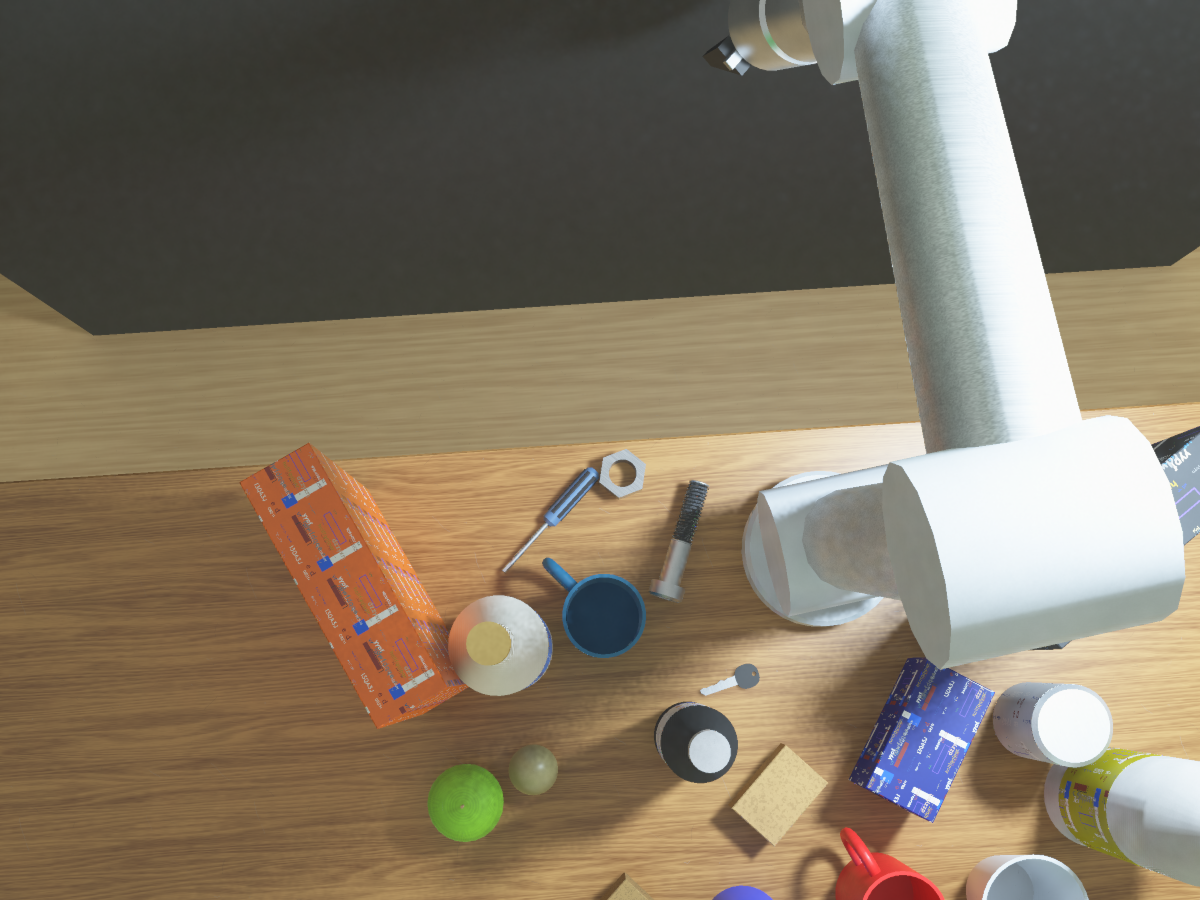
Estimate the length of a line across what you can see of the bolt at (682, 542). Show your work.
Actual size ~ 10.8 cm
Opposite edges: (664, 598), (702, 483)
Apparent size = sqrt((702 - 664)**2 + (598 - 483)**2) = 121 px
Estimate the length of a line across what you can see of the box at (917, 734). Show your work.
Actual size ~ 7.9 cm
Opposite edges: (880, 716), (963, 757)
Apparent size = sqrt((963 - 880)**2 + (757 - 716)**2) = 93 px
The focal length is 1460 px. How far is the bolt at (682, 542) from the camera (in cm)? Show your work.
Depth = focal length * actual size / apparent size = 1460 * 10.8 / 121 = 130.3 cm
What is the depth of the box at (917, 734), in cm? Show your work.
Depth = focal length * actual size / apparent size = 1460 * 7.9 / 93 = 124.0 cm
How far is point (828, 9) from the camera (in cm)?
94.0
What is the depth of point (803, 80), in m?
1.450
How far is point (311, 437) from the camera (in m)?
2.257
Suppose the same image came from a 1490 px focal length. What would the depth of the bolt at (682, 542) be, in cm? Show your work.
Depth = focal length * actual size / apparent size = 1490 * 10.8 / 121 = 133.0 cm
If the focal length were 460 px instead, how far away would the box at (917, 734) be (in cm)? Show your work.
Depth = focal length * actual size / apparent size = 460 * 7.9 / 93 = 39.1 cm
